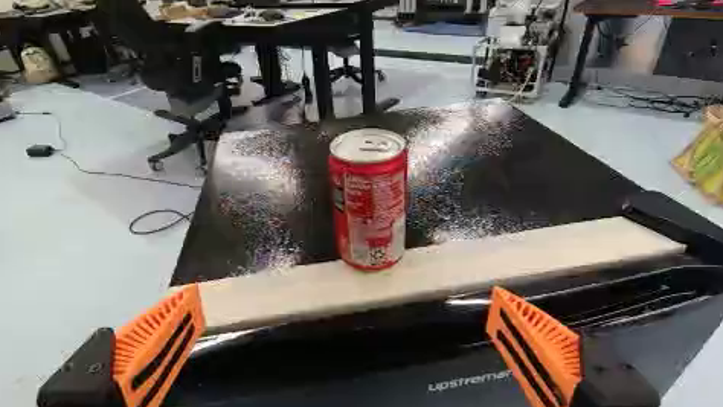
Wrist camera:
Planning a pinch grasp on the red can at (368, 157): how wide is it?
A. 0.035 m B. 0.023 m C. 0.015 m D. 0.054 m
D.
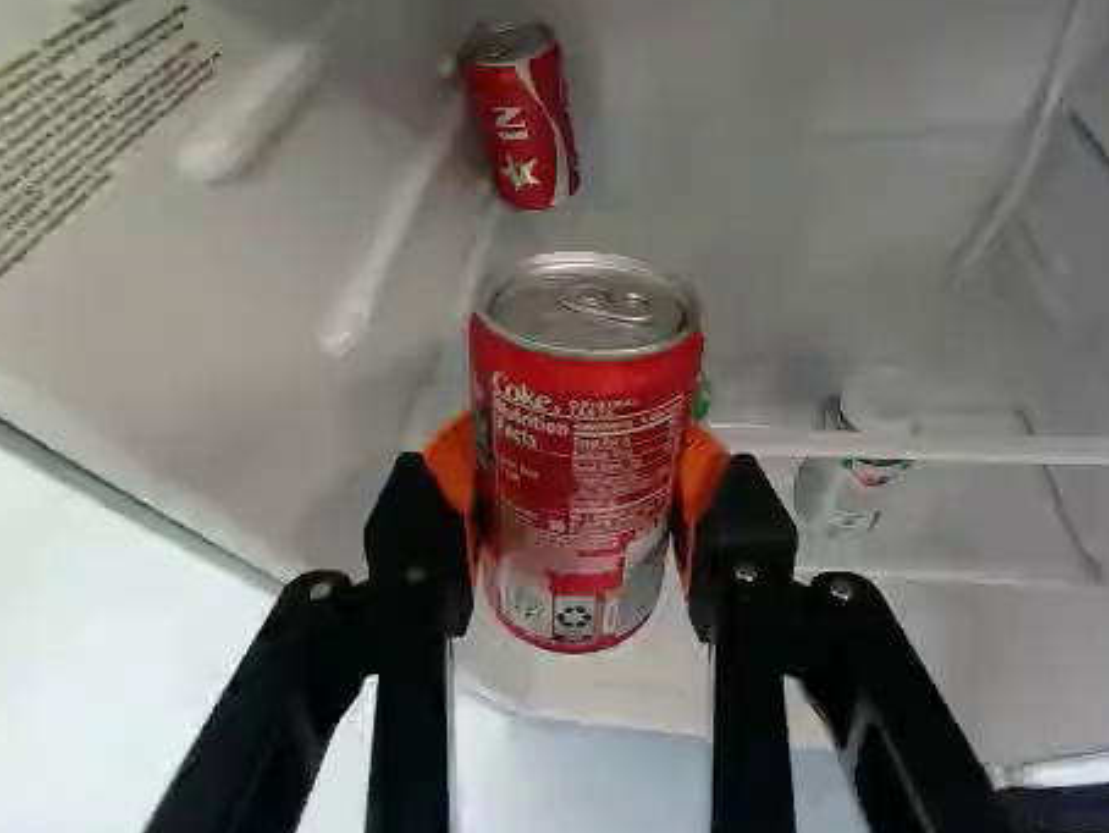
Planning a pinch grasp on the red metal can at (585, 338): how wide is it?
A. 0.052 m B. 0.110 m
A.
